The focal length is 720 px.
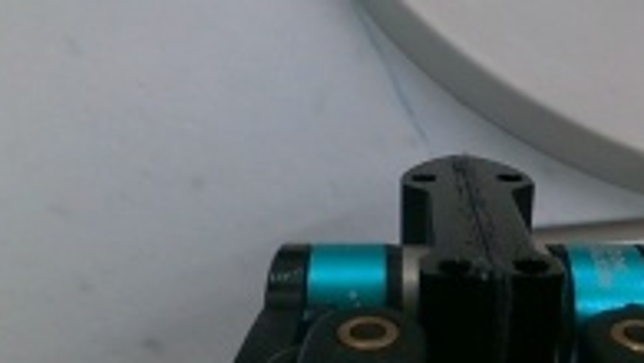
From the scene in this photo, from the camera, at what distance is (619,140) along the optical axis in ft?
0.419

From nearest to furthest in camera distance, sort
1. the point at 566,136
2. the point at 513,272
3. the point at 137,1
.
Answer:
the point at 513,272, the point at 566,136, the point at 137,1

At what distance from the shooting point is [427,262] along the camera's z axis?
78 millimetres

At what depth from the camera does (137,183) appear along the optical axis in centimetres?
14.0

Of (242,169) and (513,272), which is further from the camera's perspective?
(242,169)

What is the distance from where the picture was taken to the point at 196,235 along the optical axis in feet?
0.441

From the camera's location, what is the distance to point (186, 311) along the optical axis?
12.8cm

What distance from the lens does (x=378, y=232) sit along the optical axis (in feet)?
0.438

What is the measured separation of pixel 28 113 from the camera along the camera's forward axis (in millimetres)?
147

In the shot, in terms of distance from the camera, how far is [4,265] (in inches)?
5.24

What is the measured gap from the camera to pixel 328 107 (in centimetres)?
14.6

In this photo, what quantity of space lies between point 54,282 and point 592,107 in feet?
0.339

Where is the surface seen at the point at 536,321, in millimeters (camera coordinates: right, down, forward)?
(23, 15, 74)

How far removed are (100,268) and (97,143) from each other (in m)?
0.026

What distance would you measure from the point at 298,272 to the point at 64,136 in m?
0.079

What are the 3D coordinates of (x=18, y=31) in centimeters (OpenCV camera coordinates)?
(-6.3, -3.2, 15.6)

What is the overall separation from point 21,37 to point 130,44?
2.3cm

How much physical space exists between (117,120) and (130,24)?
0.078ft

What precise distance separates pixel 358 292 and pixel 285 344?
0.010 meters

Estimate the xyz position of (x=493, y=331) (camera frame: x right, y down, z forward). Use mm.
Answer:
(18, 16, 75)

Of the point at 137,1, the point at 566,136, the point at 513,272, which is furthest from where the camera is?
the point at 137,1

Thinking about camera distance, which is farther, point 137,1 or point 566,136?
point 137,1
